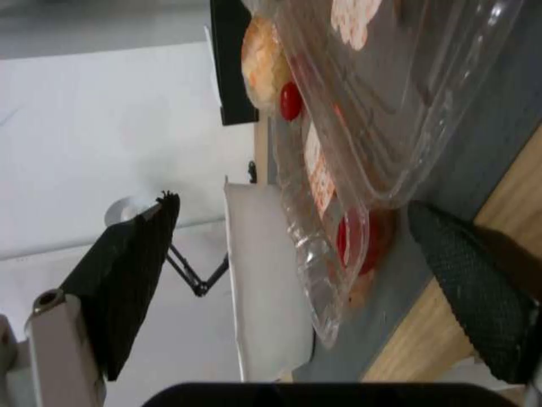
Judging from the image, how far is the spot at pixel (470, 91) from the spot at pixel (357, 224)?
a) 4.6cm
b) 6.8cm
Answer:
b
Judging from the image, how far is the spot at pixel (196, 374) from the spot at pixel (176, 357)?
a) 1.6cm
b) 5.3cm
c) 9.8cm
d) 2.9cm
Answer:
c
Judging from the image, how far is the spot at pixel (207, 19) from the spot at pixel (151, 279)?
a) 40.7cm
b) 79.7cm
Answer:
b
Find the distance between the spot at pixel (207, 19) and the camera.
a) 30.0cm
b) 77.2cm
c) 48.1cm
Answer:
b
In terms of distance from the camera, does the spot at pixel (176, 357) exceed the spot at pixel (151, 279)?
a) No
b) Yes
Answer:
b
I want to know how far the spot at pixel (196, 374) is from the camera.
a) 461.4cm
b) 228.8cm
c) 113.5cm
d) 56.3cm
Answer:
c
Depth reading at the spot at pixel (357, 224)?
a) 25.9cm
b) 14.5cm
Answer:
b
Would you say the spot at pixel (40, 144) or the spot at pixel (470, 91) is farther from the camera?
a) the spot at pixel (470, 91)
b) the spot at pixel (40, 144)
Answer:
b
